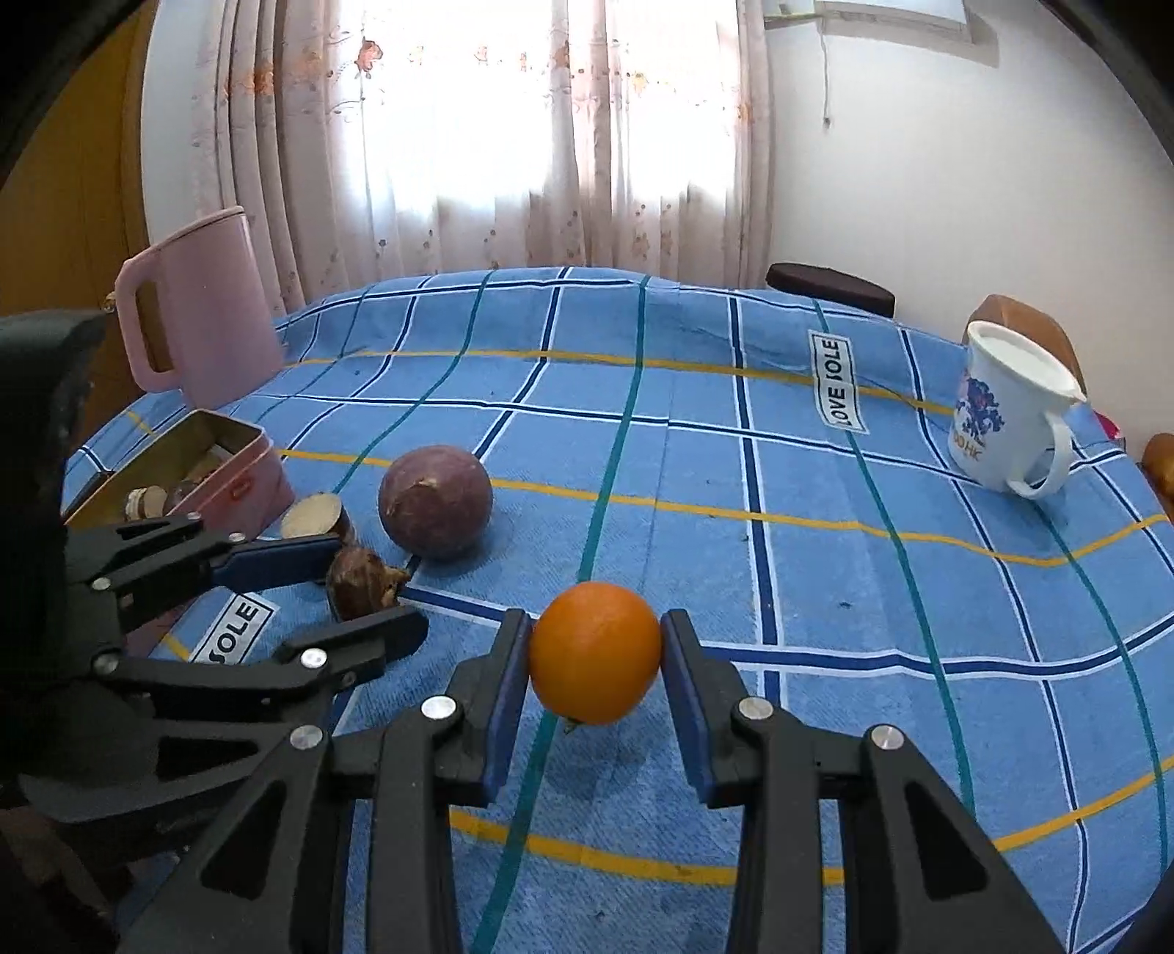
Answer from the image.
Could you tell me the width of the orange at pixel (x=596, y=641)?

34mm

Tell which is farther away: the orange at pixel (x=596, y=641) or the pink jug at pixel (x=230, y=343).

the pink jug

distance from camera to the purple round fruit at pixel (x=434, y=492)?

168mm

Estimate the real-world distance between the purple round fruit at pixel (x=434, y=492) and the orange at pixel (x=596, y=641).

95mm

